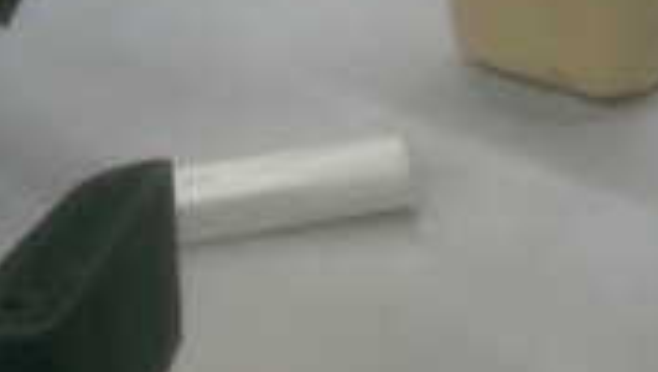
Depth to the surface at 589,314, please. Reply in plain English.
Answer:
The surface at 589,314 lies at roughly 220 mm from the camera.
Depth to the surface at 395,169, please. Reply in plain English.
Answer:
The surface at 395,169 lies at roughly 249 mm from the camera.
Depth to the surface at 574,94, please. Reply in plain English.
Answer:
The surface at 574,94 lies at roughly 289 mm from the camera.
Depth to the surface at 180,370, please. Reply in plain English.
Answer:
The surface at 180,370 lies at roughly 234 mm from the camera.
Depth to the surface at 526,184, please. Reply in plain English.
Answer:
The surface at 526,184 lies at roughly 261 mm from the camera.
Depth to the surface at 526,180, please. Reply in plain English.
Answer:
The surface at 526,180 lies at roughly 262 mm from the camera.
